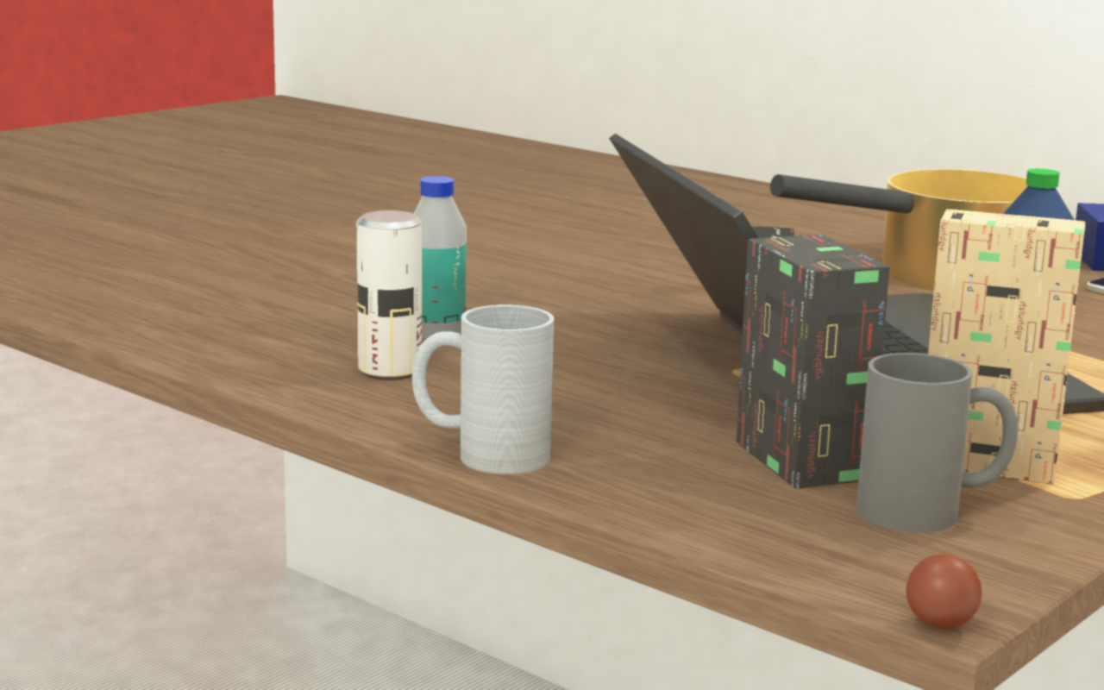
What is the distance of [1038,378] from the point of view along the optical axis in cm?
120.8

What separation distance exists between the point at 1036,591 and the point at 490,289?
2.518 feet

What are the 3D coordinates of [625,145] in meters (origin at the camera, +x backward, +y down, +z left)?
(-1.509, -0.177, -0.065)

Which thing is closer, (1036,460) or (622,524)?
(622,524)

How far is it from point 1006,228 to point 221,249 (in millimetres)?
927

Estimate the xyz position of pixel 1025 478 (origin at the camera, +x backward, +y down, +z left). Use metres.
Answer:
(-1.230, 0.096, -0.342)

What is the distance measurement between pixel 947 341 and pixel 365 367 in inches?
18.93

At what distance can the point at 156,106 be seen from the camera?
5.448 metres

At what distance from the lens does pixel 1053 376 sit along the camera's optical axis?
3.950 ft

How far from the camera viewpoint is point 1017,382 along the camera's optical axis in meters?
1.213

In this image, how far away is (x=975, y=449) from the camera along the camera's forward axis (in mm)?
1236

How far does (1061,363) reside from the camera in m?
1.200

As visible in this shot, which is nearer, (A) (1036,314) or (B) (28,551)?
(A) (1036,314)

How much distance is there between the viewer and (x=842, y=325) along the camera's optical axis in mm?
1180

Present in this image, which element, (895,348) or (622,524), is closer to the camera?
(622,524)

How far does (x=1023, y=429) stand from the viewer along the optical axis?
4.006 ft

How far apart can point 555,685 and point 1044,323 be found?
1640 millimetres
